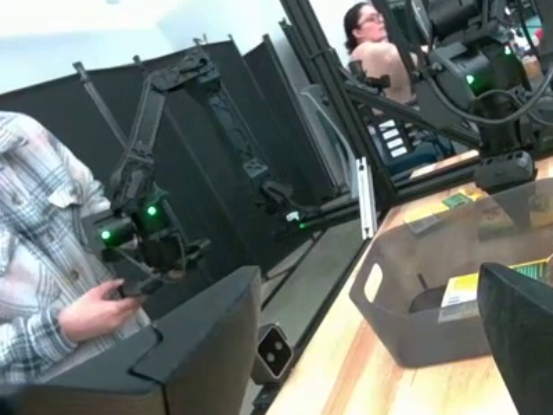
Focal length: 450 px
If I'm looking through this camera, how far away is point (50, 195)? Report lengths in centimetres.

70.4 cm

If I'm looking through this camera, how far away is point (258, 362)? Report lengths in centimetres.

45.1 cm

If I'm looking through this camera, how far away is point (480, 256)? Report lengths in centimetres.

43.2 cm

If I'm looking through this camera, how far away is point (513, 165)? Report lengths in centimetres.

43.2 cm

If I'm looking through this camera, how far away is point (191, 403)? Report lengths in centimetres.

6.3 cm

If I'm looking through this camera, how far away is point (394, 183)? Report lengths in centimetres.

79.6 cm

